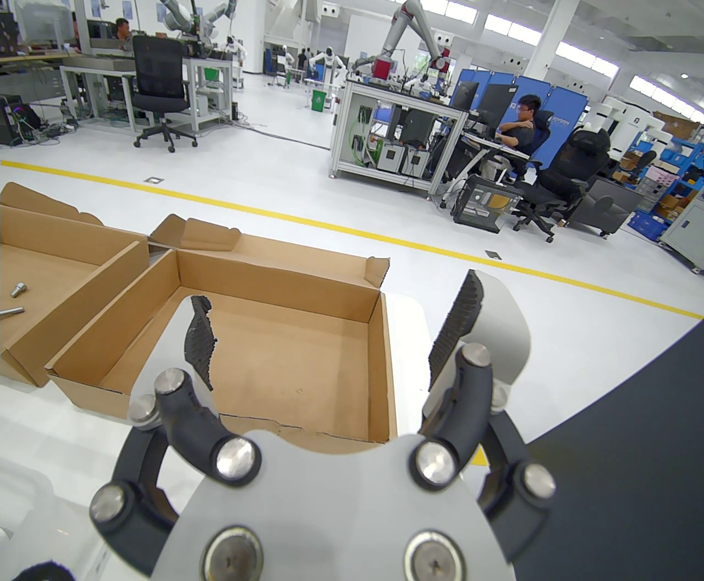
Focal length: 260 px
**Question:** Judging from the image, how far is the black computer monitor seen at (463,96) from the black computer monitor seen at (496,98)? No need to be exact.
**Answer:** 666 millimetres

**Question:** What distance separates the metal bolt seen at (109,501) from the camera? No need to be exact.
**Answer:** 56 millimetres

